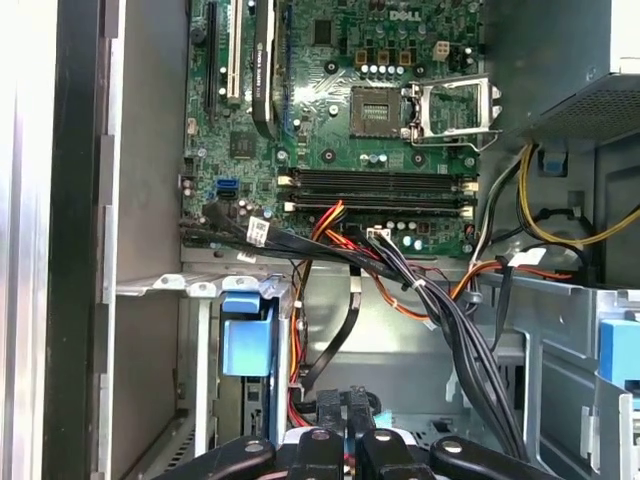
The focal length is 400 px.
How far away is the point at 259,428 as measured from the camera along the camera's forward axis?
0.194 m

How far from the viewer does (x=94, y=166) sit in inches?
6.81

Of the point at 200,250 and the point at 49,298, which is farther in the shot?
the point at 200,250

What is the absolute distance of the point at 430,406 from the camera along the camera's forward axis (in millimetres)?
346

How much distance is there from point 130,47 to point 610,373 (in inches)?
11.68

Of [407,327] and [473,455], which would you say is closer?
[473,455]

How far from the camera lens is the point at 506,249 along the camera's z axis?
340mm

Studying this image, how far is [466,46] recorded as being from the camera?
1.084 ft

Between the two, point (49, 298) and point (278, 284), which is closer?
point (49, 298)

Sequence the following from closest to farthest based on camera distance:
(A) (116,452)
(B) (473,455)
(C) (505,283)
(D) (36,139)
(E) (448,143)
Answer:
(B) (473,455) < (A) (116,452) < (C) (505,283) < (E) (448,143) < (D) (36,139)

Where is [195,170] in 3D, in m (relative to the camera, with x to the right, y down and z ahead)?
(-0.099, -0.060, 0.321)

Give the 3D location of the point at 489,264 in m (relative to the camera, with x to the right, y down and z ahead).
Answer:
(0.131, 0.015, 0.303)

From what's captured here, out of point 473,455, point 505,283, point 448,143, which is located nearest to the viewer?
point 473,455

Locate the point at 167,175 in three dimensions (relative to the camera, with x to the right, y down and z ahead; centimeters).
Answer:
(-11.2, -5.1, 29.6)

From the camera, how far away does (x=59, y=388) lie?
171 millimetres

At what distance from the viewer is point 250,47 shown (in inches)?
12.91

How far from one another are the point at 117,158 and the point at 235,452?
0.141 m

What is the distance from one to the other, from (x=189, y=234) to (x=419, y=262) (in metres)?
0.187

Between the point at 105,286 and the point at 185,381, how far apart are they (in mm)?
188

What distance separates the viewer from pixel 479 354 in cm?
24.4

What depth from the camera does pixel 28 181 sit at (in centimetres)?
34.4

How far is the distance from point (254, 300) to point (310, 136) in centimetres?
18.6

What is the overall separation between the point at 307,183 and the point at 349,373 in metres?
0.168
